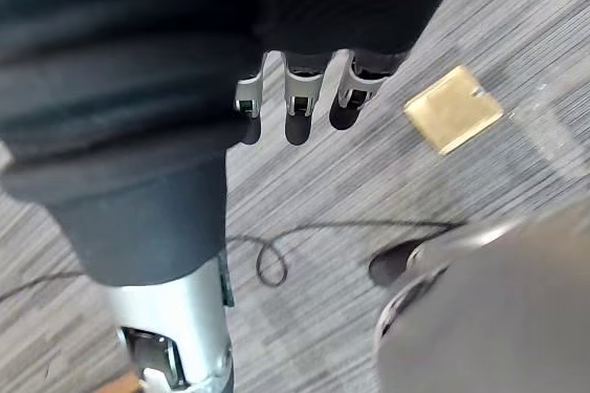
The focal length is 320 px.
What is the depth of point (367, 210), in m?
0.552
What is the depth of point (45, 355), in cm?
76.6
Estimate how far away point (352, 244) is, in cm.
55.6
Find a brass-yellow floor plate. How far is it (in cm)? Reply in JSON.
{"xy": [453, 111], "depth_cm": 51.5}
